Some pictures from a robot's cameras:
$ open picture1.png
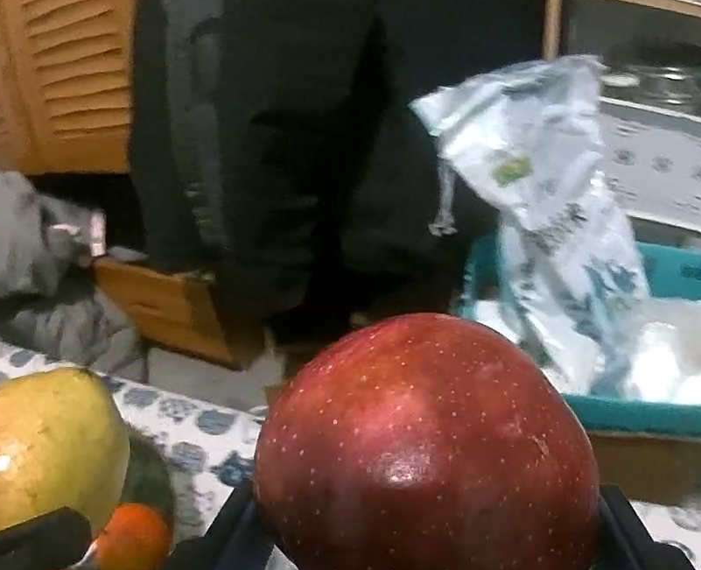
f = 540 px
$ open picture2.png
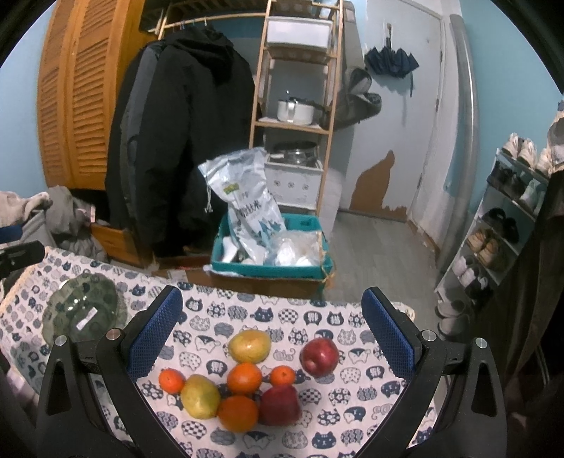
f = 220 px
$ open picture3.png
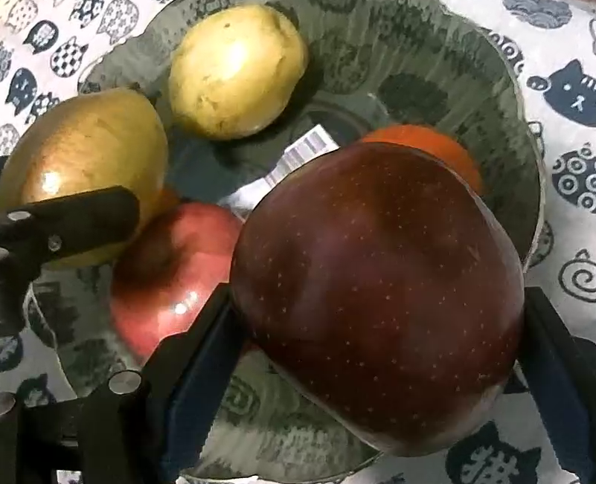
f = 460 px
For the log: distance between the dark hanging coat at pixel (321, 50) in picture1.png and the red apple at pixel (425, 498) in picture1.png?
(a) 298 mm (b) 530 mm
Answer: b
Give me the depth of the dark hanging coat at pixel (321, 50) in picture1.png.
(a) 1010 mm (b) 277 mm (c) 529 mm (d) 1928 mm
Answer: c
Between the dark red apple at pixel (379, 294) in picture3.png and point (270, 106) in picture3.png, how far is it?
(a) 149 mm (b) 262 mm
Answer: a
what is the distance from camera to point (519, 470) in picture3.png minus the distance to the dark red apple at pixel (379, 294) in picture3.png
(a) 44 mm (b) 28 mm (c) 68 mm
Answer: c
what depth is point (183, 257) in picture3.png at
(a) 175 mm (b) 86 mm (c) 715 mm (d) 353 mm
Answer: a
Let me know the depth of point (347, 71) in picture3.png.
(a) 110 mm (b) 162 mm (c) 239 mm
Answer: c
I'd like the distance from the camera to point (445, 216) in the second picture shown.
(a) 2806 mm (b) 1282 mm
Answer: b
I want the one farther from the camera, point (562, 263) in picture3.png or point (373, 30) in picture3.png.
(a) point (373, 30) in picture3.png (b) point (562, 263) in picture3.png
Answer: a
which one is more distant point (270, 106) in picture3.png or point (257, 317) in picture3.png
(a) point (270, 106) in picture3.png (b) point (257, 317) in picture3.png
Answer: a
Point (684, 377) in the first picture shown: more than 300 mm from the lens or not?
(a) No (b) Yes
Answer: b
